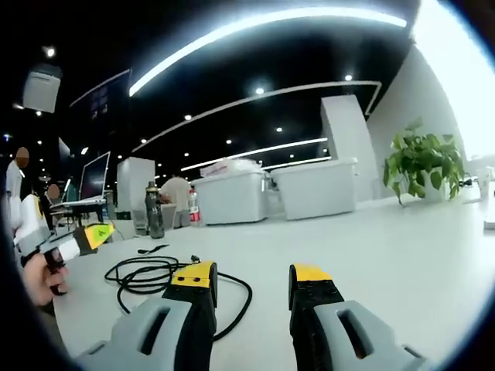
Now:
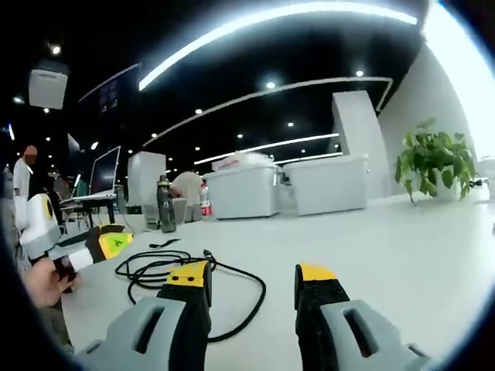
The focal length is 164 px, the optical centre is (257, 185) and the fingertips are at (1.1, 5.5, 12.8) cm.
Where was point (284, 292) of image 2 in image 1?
[272, 296]
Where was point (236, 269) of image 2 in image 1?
[222, 274]
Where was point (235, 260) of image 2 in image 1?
[223, 265]
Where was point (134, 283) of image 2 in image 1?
[123, 288]
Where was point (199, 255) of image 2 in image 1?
[186, 261]
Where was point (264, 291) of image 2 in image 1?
[251, 295]
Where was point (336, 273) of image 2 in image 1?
[330, 274]
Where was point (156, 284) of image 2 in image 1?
[145, 289]
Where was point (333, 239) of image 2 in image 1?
[322, 242]
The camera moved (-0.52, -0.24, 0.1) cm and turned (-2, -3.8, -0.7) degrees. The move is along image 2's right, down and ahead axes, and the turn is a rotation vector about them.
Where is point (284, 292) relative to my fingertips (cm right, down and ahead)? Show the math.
Same point in image 1: (272, 296)
Lens distortion: too large to triangulate
Depth: about 16.0 cm
Right of the camera: about 3.2 cm
Down from the camera: about 12.5 cm
Offset = (right, down, depth) - fingertips = (3.2, 12.5, 16.0) - (1.1, 5.5, 12.8) = (2.1, 7.0, 3.2) cm
Between the fingers? no
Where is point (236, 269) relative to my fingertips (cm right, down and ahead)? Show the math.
Same point in image 1: (222, 274)
Lens distortion: too large to triangulate
Depth: about 21.9 cm
Right of the camera: about -3.1 cm
Down from the camera: about 12.5 cm
Offset = (right, down, depth) - fingertips = (-3.1, 12.5, 21.9) - (1.1, 5.5, 12.8) = (-4.2, 7.0, 9.1) cm
Between the fingers? no
